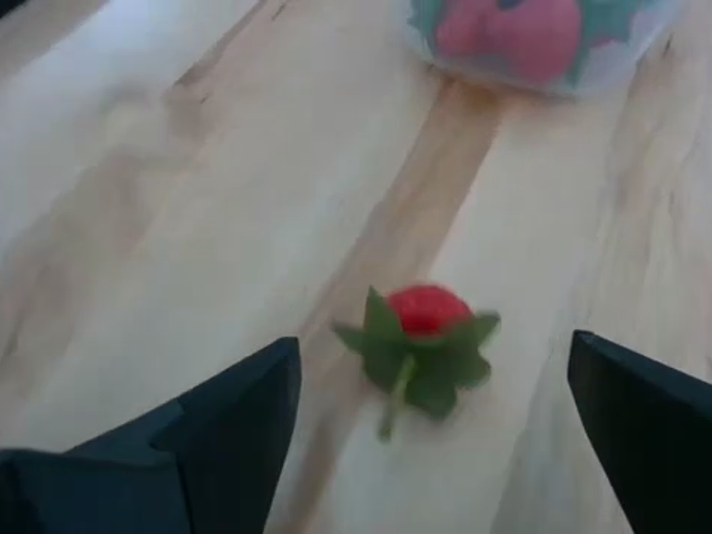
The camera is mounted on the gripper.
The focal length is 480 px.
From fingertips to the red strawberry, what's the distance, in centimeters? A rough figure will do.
2
